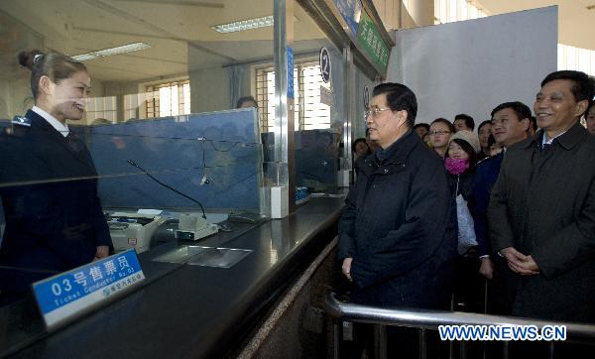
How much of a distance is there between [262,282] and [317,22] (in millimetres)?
2230

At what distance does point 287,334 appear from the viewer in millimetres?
1156

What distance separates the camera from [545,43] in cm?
394

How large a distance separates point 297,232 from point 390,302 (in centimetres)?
45

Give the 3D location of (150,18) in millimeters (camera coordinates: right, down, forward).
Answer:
(-731, -800, 1795)

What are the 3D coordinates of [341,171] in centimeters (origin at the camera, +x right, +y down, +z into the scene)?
(41, -8, 335)

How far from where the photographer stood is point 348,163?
137 inches

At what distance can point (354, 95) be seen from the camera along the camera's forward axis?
3771 millimetres

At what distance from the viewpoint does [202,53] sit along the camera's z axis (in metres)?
2.17

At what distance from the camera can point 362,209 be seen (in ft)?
4.67

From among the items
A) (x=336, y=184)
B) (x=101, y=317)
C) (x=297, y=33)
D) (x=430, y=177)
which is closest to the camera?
(x=101, y=317)

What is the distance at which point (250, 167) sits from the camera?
1.80m

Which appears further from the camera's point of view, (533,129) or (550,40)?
(550,40)

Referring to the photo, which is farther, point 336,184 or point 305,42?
point 336,184

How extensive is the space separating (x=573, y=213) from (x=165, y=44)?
6.38ft

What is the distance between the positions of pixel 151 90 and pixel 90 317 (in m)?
1.09

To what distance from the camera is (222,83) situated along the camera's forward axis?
86.4 inches

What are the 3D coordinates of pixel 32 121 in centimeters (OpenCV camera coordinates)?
(-60, -13, 82)

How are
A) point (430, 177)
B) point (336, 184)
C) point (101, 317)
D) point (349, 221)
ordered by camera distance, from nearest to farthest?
point (101, 317) → point (430, 177) → point (349, 221) → point (336, 184)

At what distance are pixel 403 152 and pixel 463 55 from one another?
370 centimetres

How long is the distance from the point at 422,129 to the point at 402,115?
247cm

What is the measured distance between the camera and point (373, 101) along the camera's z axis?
1502mm
